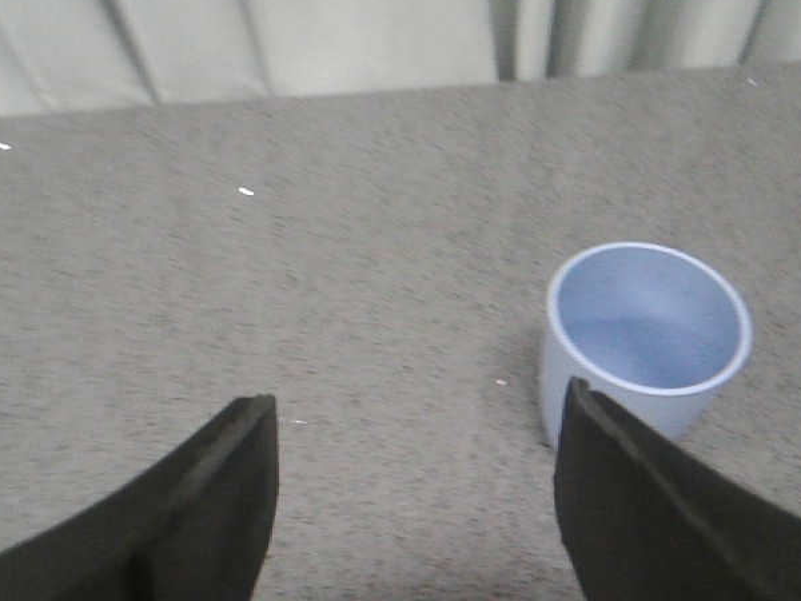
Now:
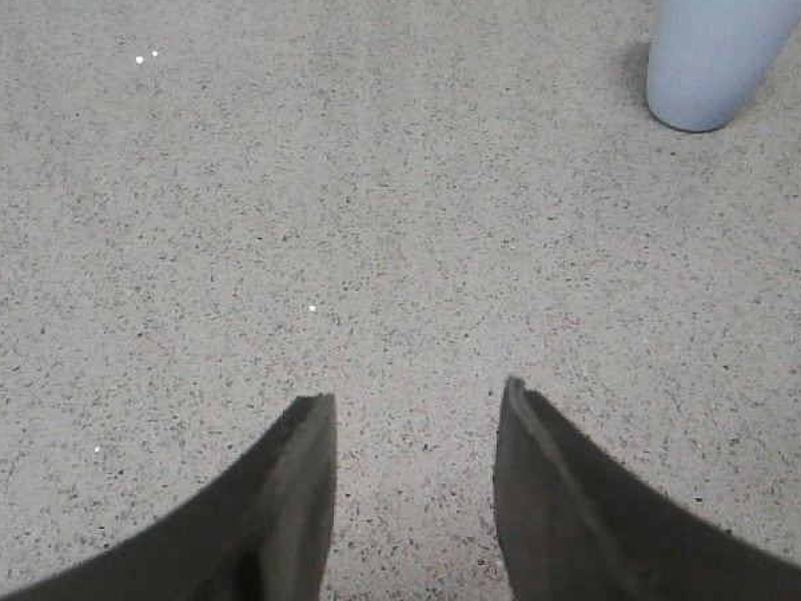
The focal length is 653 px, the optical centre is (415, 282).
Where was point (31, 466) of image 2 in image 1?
out of view
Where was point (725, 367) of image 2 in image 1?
out of view
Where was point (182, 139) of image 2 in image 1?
[329, 355]
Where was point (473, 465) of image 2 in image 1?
out of view
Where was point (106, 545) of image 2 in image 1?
out of view
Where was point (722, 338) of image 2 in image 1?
out of view
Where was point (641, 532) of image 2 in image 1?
on the gripper
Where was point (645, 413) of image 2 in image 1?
out of view
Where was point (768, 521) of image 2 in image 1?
out of view
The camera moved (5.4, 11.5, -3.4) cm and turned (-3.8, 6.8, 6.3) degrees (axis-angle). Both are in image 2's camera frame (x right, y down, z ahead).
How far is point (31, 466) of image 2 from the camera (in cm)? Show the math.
In image 1: out of view, so can't triangulate
Depth ~ 28.7 cm
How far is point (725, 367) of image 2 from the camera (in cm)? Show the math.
In image 1: out of view, so can't triangulate
Depth ~ 31.7 cm
